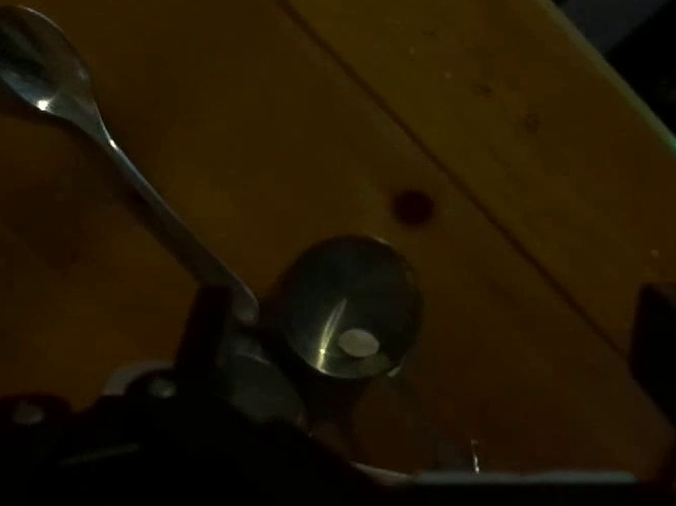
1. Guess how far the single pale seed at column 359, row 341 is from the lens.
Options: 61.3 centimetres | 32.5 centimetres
32.5 centimetres
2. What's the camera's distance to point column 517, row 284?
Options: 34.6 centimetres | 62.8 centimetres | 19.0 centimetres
34.6 centimetres
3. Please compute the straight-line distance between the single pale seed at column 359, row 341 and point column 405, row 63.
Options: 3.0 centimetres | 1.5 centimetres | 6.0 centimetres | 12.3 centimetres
12.3 centimetres
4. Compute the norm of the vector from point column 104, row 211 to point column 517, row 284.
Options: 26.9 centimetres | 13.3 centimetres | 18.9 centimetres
18.9 centimetres
